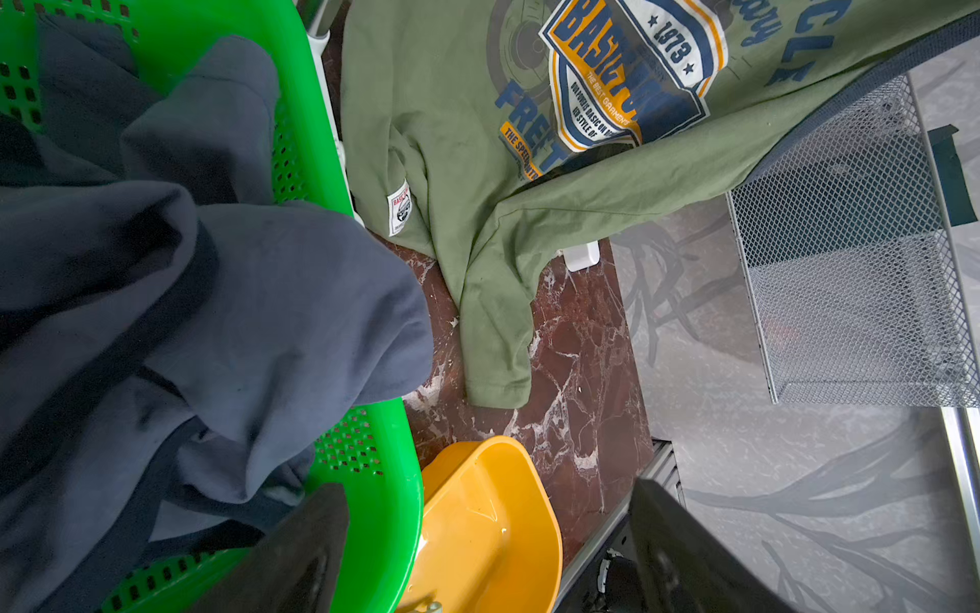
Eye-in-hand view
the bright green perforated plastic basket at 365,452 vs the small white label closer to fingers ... bright green perforated plastic basket
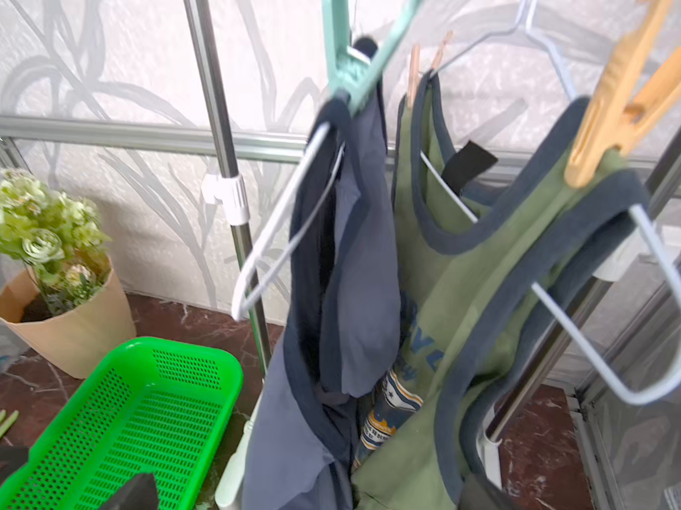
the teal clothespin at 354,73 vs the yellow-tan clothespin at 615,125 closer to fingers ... teal clothespin
